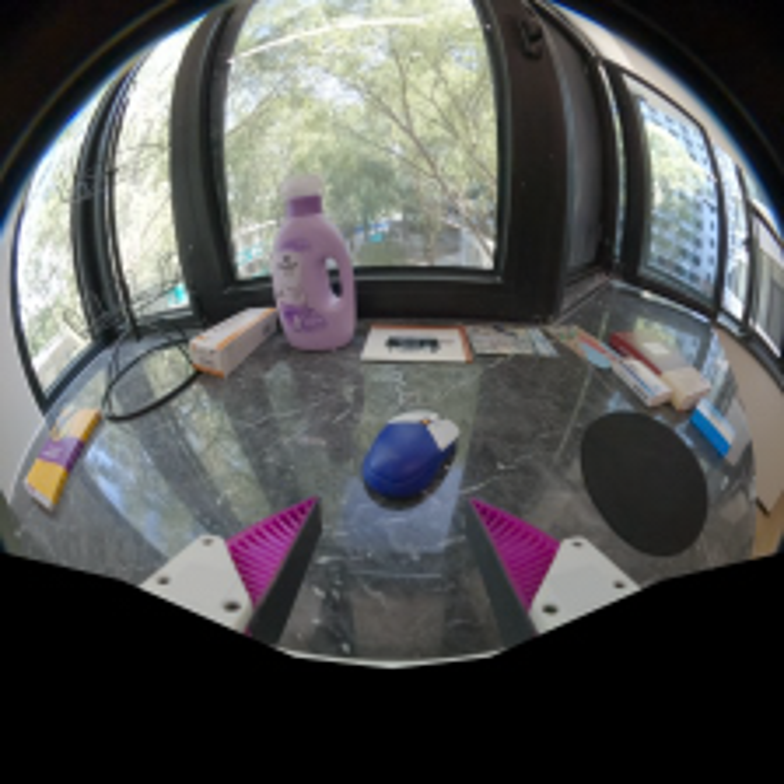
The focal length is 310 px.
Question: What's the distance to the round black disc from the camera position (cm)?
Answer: The distance between the lens and the round black disc is 23.1 cm.

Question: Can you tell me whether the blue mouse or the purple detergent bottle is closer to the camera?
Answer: Measured from the camera, the closer of the blue mouse and the purple detergent bottle is the blue mouse.

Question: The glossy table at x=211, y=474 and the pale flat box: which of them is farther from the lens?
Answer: From the camera's viewpoint, the farther of the glossy table and the pale flat box is the pale flat box.

